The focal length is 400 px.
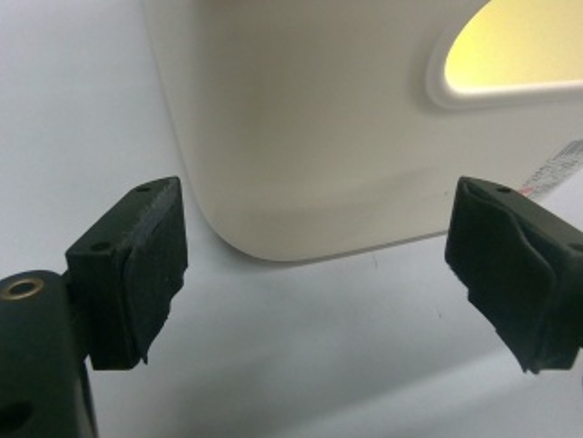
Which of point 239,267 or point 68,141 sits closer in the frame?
point 239,267

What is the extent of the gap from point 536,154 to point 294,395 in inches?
4.39

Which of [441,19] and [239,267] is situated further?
[239,267]

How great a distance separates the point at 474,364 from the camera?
0.483ft

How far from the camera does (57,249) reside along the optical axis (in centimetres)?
14.4

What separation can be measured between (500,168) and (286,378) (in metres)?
0.099

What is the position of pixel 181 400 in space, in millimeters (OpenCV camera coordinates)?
(-34, 56, 122)

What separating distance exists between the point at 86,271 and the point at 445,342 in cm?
13.0

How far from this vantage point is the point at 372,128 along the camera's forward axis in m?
0.094

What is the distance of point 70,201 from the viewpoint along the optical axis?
157mm

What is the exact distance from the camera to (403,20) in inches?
2.74

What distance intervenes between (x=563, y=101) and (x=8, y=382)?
0.441ft

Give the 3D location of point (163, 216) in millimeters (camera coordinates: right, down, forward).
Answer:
(-29, -1, 89)

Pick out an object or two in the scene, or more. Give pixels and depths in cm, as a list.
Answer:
- barcode label (572,156): 13.9 cm

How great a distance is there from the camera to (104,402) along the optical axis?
0.118 metres

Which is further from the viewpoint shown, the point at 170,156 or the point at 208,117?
the point at 170,156

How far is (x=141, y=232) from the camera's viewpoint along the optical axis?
8.0 centimetres

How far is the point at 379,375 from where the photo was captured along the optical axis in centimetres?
13.8
